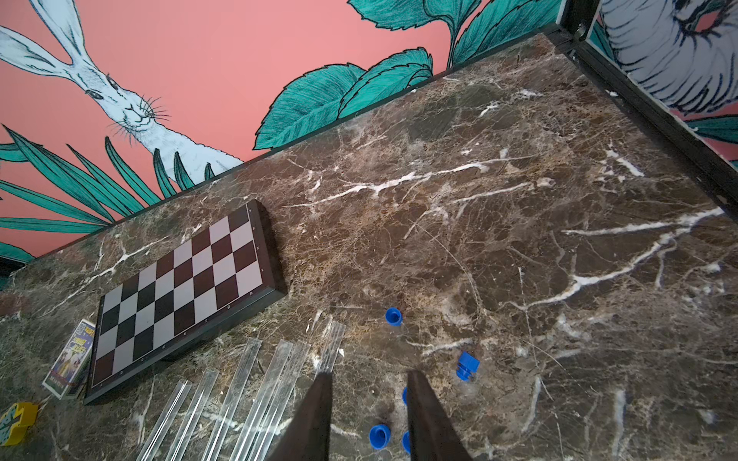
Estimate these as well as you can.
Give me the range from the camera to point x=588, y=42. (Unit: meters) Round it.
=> Point x=588, y=42 sits 0.40 m from the camera.
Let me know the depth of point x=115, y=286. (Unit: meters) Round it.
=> From the lens, point x=115, y=286 is about 0.44 m away.
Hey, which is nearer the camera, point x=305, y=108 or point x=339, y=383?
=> Between point x=305, y=108 and point x=339, y=383, the one closer to the camera is point x=339, y=383.
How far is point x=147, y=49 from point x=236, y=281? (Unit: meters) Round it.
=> The segment joining point x=147, y=49 and point x=236, y=281 has a length of 0.31 m.
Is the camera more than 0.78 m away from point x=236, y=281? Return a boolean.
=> false
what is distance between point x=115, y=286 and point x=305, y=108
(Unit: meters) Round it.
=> The direct distance between point x=115, y=286 and point x=305, y=108 works out to 0.43 m.
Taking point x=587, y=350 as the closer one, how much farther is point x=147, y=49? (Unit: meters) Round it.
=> The additional distance from the camera to point x=147, y=49, beyond point x=587, y=350, is 0.13 m.
